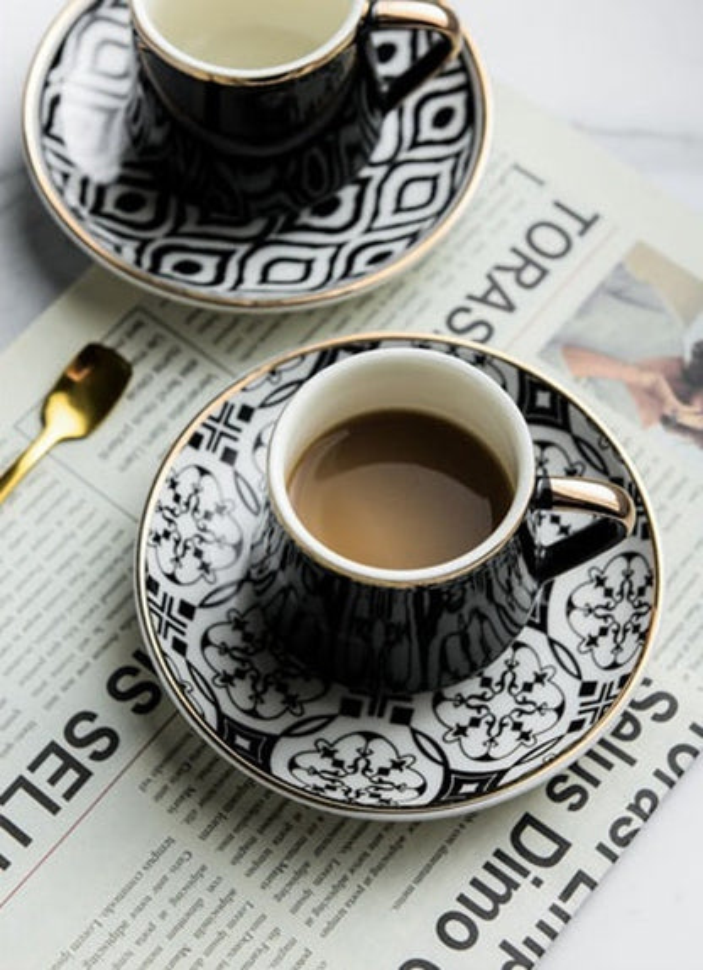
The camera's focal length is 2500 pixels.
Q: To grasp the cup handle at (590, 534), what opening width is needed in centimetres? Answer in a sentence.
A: That'd be about 2.4 cm.
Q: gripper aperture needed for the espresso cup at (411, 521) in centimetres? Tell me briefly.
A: Looks like 8.1 cm.
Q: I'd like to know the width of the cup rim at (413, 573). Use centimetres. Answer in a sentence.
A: I'd put it at 6.6 cm.
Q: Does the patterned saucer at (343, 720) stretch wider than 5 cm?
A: yes
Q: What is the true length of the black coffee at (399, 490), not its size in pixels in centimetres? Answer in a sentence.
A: I'd say 5.8 cm.
